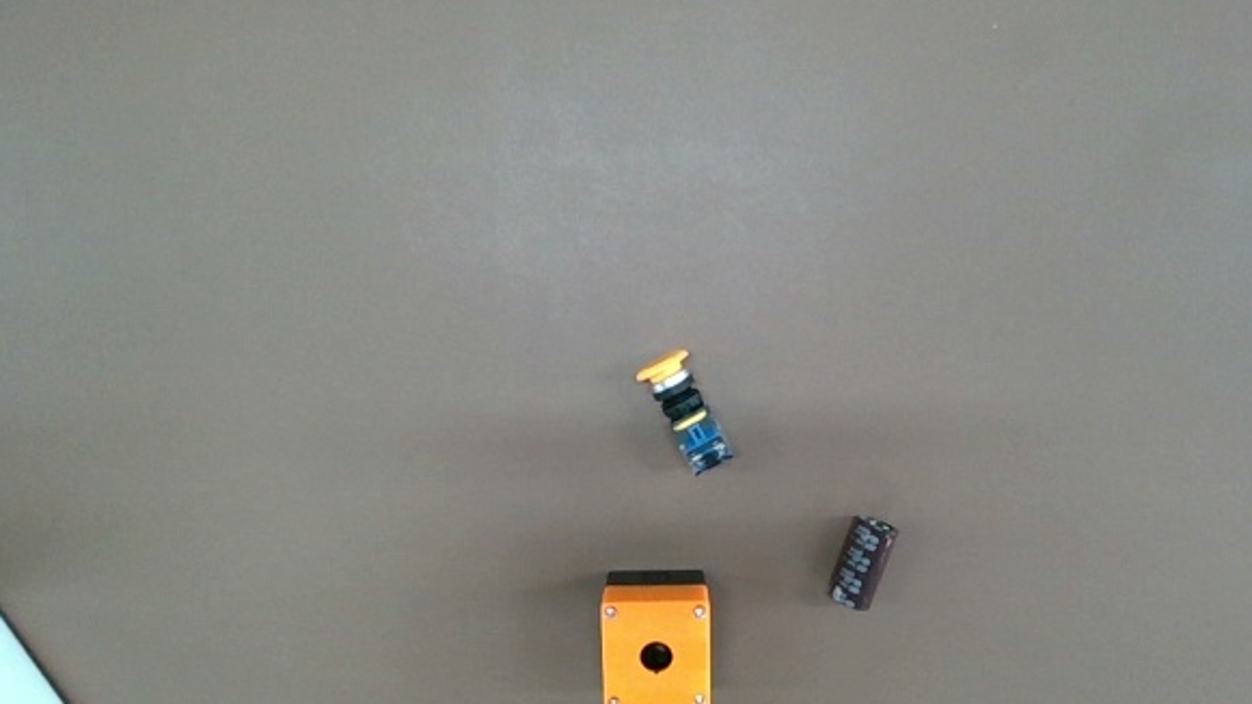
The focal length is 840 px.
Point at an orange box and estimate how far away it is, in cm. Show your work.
Position in the image: (657, 612)
Endpoints: (603, 640), (709, 640)
Span in pixels = 709 − 603 = 106 px
Physical span ≈ 7.0 cm
Depth = focal length × physical span ÷ span in pixels = 840 × 7.0 ÷ 106 = 55.5 cm
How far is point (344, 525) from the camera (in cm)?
60.3
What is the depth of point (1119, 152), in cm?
55.3
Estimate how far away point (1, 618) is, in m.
0.611
